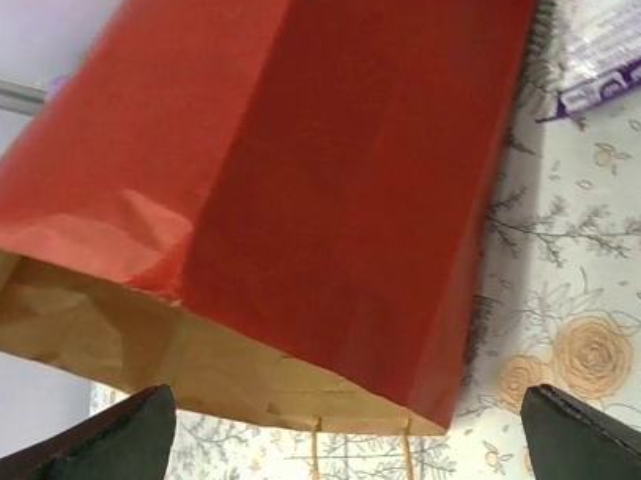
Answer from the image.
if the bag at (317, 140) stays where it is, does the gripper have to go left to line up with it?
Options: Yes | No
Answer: Yes
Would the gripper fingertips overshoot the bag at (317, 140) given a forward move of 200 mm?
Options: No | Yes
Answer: Yes
